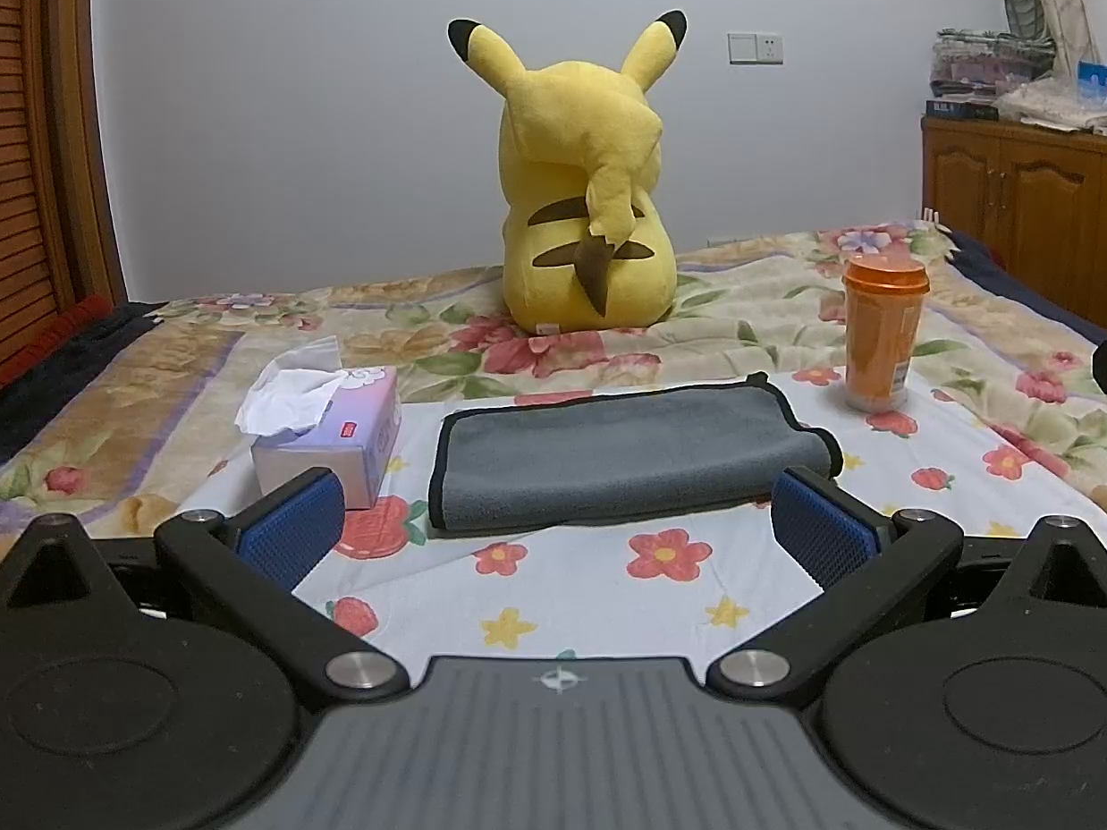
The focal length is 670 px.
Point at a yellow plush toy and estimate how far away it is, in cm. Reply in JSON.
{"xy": [578, 150], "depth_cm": 78.7}
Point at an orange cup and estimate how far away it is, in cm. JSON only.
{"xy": [886, 287], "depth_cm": 51.8}
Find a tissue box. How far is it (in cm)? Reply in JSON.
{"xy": [355, 436], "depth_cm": 45.8}
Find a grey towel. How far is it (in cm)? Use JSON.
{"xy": [682, 449], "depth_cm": 50.5}
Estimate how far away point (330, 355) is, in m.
0.557
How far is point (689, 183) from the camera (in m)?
1.862
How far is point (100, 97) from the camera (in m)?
1.567
